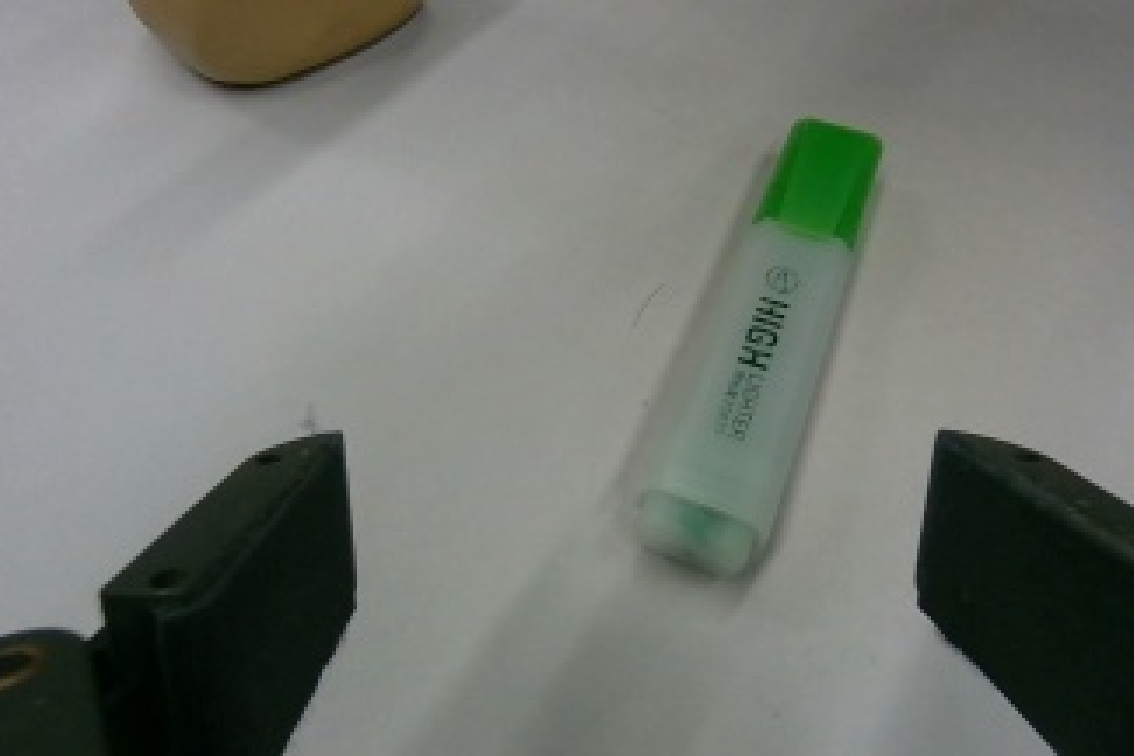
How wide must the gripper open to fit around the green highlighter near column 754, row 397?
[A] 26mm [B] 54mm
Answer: [A] 26mm
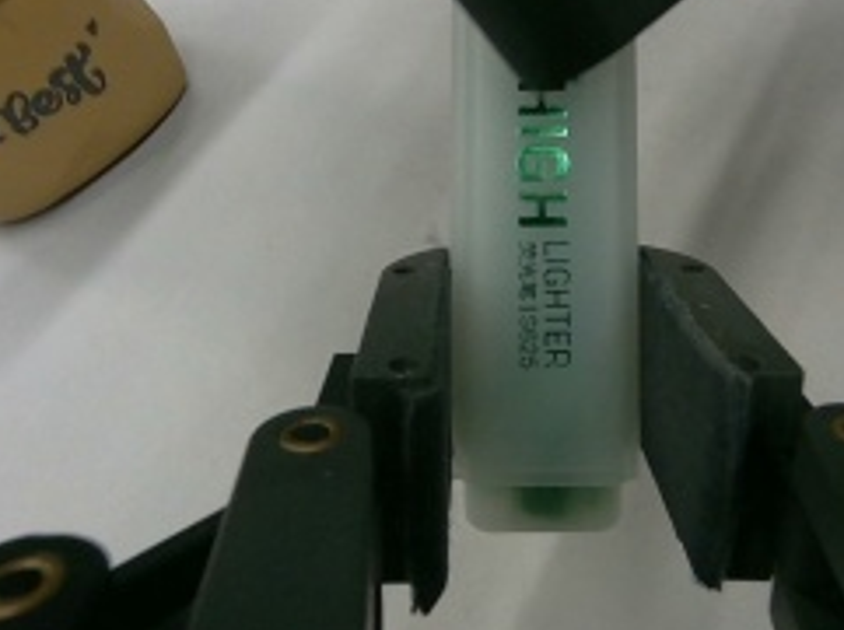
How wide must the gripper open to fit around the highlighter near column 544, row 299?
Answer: 20mm
